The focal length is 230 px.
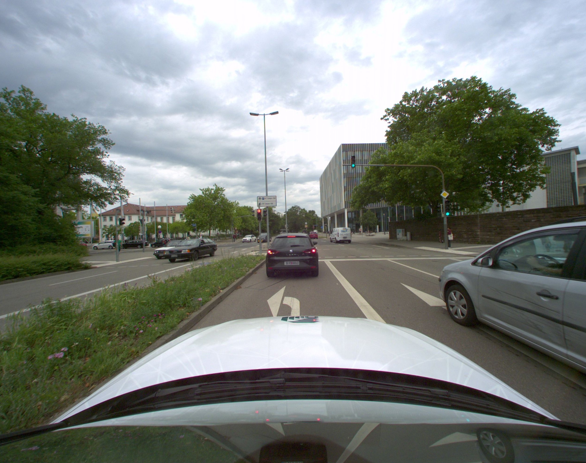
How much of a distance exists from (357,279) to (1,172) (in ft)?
79.5

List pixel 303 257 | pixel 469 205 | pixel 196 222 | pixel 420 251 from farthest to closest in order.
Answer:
pixel 196 222 > pixel 469 205 > pixel 420 251 > pixel 303 257

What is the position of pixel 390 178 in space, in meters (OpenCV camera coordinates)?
(8.47, -4.55, 19.40)

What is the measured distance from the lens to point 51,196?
2250 centimetres

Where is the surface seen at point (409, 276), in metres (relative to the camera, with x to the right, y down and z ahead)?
(3.66, 1.40, 7.01)

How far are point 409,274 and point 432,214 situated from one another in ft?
60.1

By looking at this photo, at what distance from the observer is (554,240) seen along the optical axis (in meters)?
2.31

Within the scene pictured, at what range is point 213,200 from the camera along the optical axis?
170 ft

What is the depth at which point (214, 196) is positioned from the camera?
49223mm

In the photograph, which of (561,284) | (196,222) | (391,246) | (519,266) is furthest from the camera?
(196,222)

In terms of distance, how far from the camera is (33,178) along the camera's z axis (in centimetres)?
1940

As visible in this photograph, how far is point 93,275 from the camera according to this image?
34.7ft

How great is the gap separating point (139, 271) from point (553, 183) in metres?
58.5

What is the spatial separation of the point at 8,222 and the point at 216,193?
34921 millimetres

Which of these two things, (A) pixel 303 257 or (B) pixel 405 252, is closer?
(A) pixel 303 257

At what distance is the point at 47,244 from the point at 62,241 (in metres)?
0.95

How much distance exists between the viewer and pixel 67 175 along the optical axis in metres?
25.8

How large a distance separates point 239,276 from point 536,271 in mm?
6379

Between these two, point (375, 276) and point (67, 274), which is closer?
point (375, 276)

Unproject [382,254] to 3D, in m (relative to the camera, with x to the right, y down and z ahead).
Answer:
(5.51, 1.37, 13.72)

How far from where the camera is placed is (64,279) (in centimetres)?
964

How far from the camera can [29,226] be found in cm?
1605

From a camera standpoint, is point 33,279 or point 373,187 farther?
point 373,187
